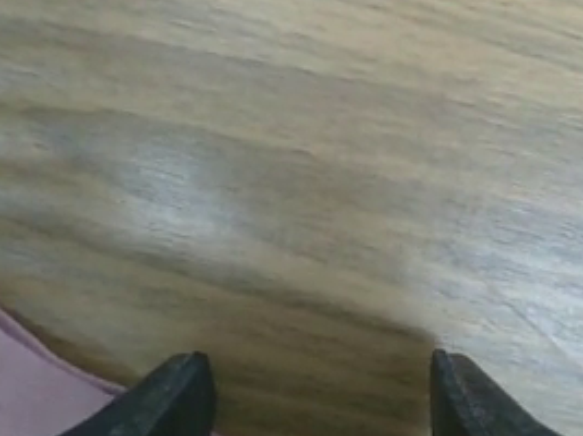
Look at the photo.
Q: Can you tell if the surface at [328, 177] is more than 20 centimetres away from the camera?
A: No
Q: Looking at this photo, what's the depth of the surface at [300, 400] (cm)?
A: Approx. 15 centimetres
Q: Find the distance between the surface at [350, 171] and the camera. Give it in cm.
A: Approx. 15 centimetres
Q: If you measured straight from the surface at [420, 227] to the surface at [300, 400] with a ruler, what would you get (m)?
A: Approx. 0.04 metres
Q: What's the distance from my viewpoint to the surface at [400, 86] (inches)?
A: Approx. 6 inches
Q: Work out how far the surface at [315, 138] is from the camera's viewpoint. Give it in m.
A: Approx. 0.15 metres
